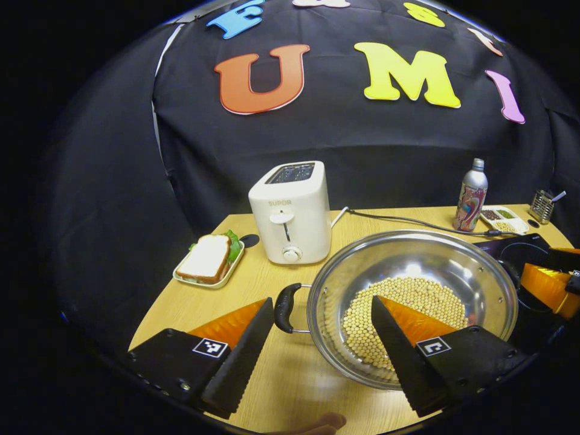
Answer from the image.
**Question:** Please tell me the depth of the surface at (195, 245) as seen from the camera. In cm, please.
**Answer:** Approximately 37.3 cm.

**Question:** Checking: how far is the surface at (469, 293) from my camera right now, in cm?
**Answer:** Approximately 15.9 cm.

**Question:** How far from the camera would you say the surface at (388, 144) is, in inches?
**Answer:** Approximately 19.0 in.

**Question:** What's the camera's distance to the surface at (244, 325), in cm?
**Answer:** Approximately 10.1 cm.

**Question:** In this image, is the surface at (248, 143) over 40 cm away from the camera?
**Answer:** Yes.

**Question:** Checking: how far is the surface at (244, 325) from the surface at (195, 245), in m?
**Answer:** Approximately 0.322 m.

